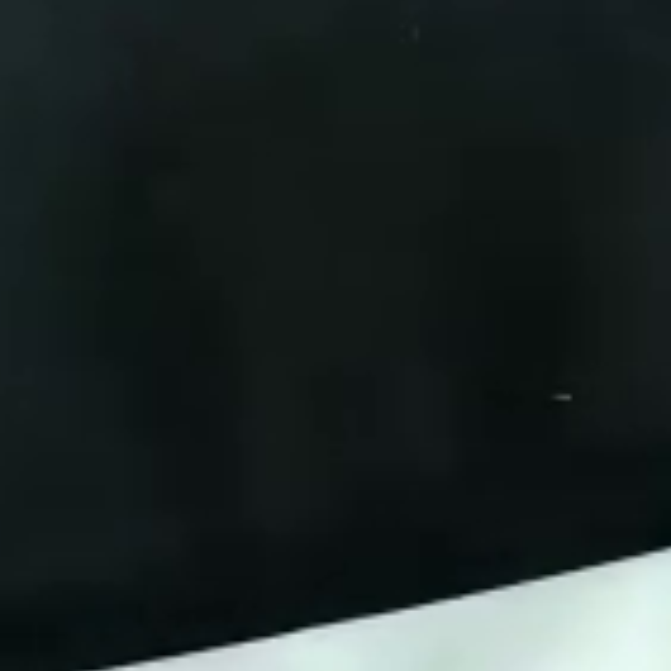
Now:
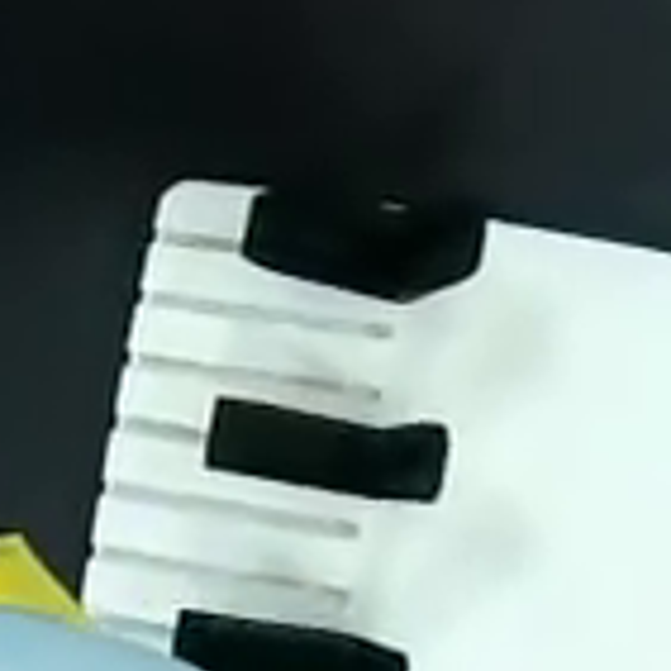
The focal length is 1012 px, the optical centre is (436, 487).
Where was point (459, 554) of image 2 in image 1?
out of view
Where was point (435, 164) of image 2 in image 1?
out of view
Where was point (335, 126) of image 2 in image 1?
out of view
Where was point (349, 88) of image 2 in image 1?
out of view
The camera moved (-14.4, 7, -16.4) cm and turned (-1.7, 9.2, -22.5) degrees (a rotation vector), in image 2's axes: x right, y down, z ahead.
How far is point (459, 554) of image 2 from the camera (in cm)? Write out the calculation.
Match in image 1: out of view, so can't triangulate
Depth by eye ≈ 29.1 cm
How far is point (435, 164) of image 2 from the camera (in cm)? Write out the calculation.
Match in image 1: out of view, so can't triangulate
Depth by eye ≈ 30.9 cm
